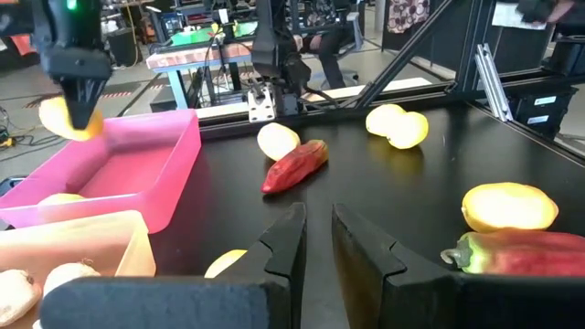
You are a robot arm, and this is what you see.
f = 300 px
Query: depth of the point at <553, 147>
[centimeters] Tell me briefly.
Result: It's 42.5 centimeters away.
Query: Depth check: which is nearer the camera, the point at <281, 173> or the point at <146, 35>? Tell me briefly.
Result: The point at <281, 173> is closer to the camera.
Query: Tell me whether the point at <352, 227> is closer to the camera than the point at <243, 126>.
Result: yes
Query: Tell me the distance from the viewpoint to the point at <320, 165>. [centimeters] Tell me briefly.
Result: Maybe 45.0 centimeters.
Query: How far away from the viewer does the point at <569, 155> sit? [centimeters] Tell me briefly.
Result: Around 40.4 centimeters.
